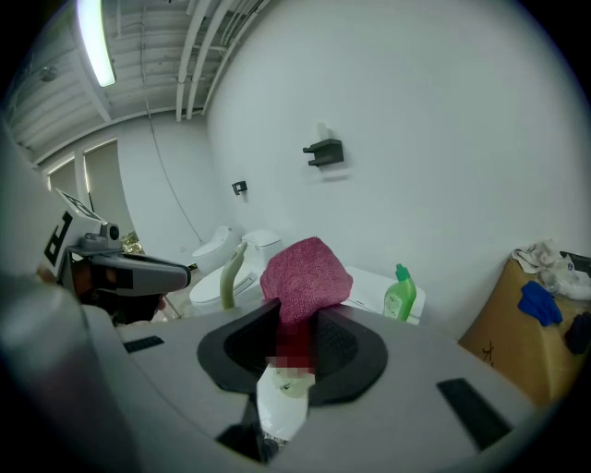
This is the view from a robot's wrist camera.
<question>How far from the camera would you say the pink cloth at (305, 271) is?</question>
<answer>The depth at the pink cloth at (305, 271) is 97 mm.</answer>
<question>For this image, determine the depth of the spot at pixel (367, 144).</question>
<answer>The spot at pixel (367, 144) has a depth from the camera of 477 mm.</answer>
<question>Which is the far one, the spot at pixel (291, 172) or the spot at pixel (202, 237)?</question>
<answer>Comparing how far the spot at pixel (291, 172) and the spot at pixel (202, 237) are from the camera, the farther is the spot at pixel (202, 237).</answer>
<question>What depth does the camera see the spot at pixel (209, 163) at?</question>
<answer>Along the camera's viewing axis, the spot at pixel (209, 163) is 2035 mm out.</answer>
